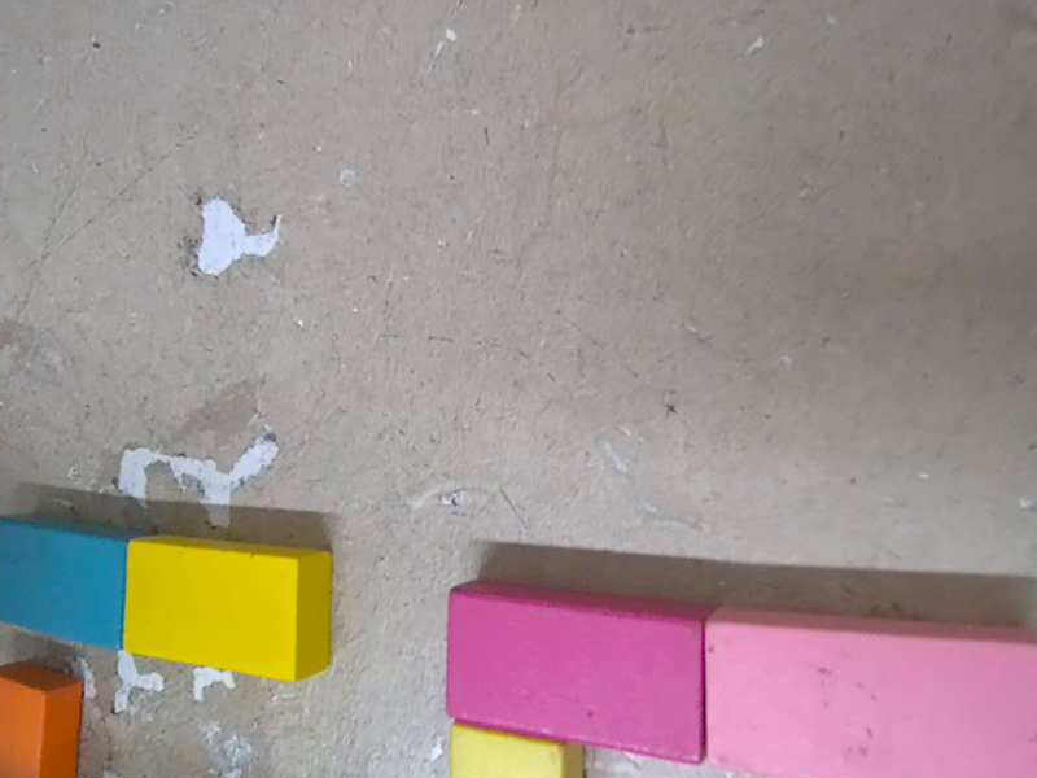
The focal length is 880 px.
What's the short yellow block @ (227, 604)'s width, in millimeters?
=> 31 millimeters
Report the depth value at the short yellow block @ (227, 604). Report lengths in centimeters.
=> 23.3 centimeters
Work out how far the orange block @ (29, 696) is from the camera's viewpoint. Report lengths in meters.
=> 0.264 meters
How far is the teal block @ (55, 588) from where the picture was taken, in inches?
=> 10.2 inches
